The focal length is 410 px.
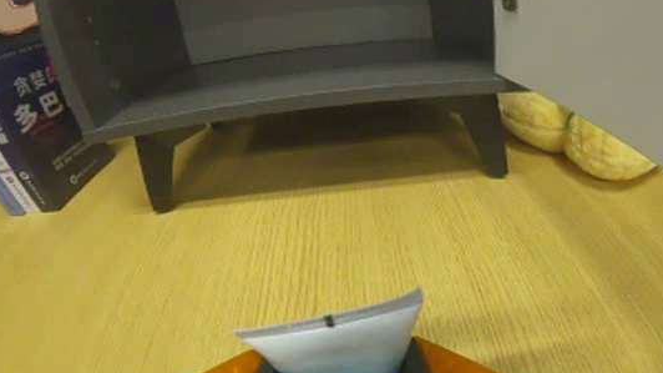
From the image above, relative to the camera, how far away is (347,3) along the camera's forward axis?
15.93 inches

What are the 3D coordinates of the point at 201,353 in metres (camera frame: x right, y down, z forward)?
(-0.069, 0.099, 0.190)

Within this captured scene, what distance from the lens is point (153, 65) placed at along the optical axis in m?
0.36

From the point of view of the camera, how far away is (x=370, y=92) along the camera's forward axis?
0.26 meters

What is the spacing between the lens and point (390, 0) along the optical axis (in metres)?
0.41

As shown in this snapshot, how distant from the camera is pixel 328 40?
1.417ft

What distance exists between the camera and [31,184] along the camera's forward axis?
0.33 meters

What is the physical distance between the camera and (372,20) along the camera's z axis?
1.375 feet

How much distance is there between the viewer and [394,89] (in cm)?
26.1

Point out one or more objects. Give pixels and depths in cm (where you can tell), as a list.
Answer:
- small grey cabinet (272, 14): 40.9 cm
- wooden tabletop (307, 243)
- dark book (24, 126)

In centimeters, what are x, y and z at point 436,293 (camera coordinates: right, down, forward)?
(5.6, 6.5, 20.6)
